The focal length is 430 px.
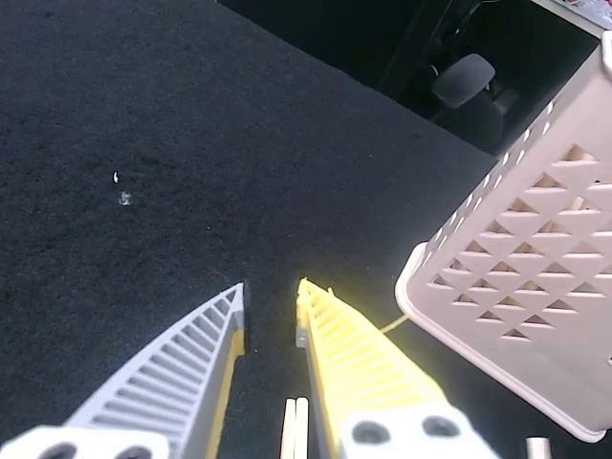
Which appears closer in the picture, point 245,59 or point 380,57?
point 245,59

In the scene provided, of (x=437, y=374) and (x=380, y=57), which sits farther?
(x=380, y=57)

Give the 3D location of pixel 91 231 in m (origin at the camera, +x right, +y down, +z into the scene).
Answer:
(-0.105, 0.003, 0.225)

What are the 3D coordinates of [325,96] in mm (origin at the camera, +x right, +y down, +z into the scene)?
(27, -116, 390)

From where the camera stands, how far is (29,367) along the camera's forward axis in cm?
17.6

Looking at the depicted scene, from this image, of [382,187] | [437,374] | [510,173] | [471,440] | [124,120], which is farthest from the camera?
[382,187]

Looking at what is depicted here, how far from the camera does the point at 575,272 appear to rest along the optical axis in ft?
0.640

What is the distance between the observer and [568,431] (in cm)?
24.5

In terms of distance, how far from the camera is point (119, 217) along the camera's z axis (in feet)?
0.773

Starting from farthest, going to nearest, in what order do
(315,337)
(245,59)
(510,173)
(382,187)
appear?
1. (245,59)
2. (382,187)
3. (510,173)
4. (315,337)

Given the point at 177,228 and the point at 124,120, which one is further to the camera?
the point at 124,120

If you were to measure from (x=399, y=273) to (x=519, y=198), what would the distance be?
0.338 ft

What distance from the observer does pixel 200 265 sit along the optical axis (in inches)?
9.21

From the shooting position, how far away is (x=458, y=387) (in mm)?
240

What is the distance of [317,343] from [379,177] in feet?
0.815

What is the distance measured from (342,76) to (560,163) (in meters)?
0.285

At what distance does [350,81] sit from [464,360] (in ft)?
0.922

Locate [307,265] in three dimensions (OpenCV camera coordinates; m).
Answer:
(0.007, 0.024, 0.259)

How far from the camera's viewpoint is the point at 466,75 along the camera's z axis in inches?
30.78

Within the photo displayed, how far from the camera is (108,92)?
29.7cm

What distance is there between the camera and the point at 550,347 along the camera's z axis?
0.733 feet

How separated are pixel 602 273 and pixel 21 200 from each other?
0.910 ft

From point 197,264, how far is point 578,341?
7.70 inches
